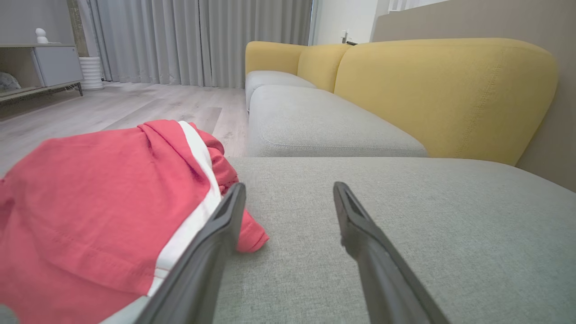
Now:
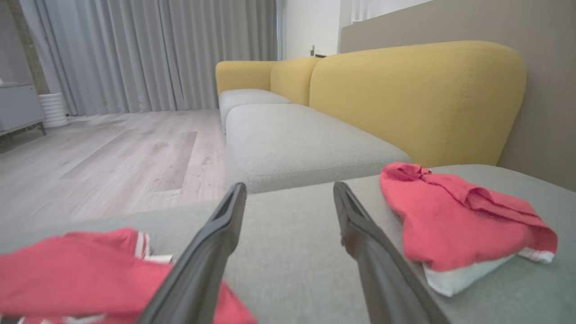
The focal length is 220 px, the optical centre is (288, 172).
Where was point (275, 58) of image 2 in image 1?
[306, 42]
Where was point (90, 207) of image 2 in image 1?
hidden
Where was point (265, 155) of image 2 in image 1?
[285, 128]
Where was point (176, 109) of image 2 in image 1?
[204, 84]
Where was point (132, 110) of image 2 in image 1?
[163, 82]
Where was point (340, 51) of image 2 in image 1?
[372, 40]
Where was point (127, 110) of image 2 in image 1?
[157, 80]
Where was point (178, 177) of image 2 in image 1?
hidden
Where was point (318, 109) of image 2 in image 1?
[342, 97]
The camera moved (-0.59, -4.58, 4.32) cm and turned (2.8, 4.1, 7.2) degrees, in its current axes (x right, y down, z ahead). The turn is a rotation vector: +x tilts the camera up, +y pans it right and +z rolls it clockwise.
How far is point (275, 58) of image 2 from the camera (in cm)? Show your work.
In image 1: (306, 42)
Lens distortion: small
Corrected for the turn = (306, 42) rotated by (-2.8, -4.1, -7.2) degrees = (275, 56)
Shift in y = 56 - 58 = -2 px, too small to triangulate
Depth by eye: about 328.6 cm
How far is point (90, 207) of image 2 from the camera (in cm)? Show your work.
In image 1: hidden, so can't triangulate
Depth by eye: about 95.4 cm
